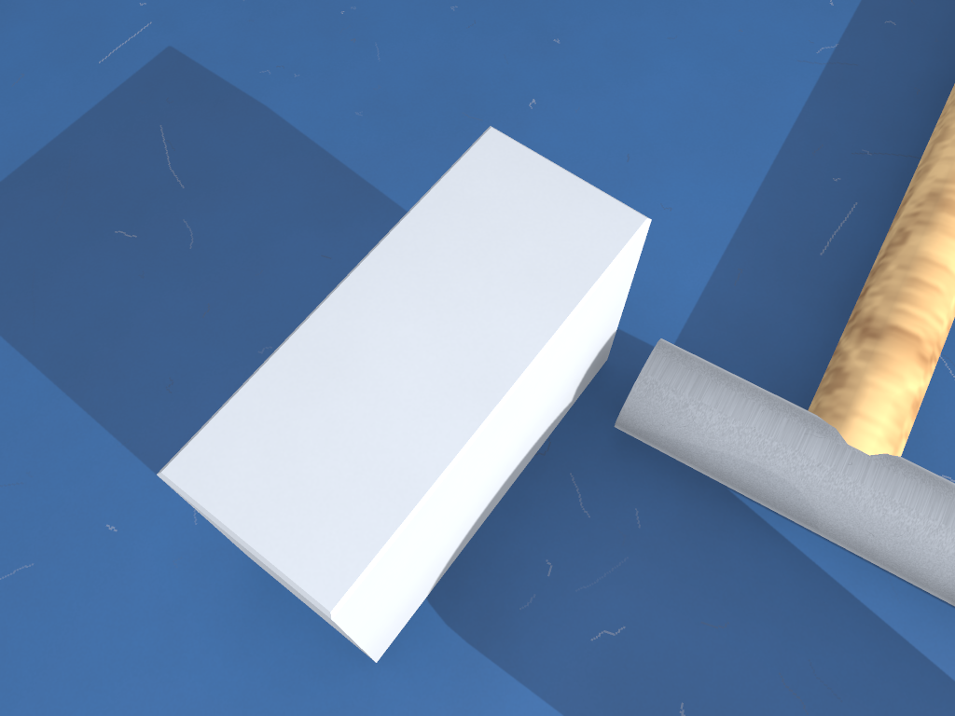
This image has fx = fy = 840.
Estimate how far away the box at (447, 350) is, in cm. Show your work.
True span ~ 10.4 cm
Edges: (265, 570), (587, 182)
Span in pixels = sqrt((587 - 265)**2 + (570 - 182)**2) = 504 px
Depth = focal length * true span / span in pixels = 840 * 10.4 / 504 = 17.3 cm
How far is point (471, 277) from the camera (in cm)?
17.3
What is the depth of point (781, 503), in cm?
20.8
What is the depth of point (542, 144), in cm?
27.8
